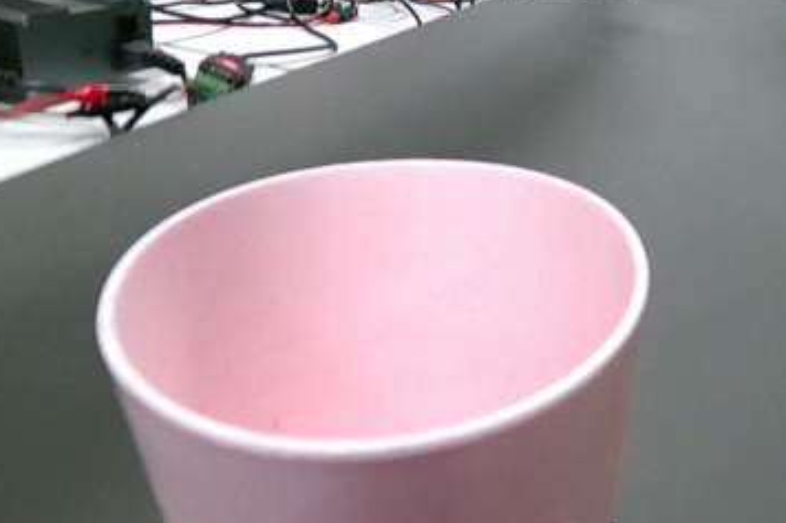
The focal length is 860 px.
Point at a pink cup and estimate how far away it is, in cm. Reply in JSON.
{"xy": [372, 358], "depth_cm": 14.6}
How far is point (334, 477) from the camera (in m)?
0.079
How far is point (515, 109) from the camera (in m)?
0.647
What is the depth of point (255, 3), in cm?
91.9
